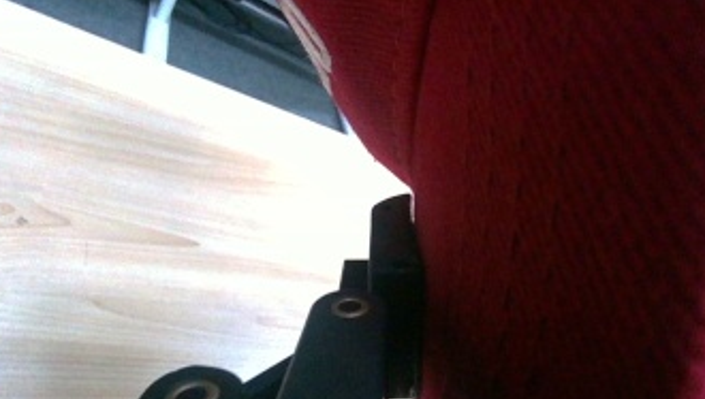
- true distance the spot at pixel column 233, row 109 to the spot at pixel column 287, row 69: 1450 millimeters
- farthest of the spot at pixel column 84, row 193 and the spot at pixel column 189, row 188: The spot at pixel column 189, row 188
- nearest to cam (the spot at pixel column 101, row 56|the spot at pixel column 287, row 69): The spot at pixel column 101, row 56
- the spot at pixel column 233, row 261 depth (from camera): 309 millimeters
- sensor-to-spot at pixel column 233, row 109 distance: 427 millimeters
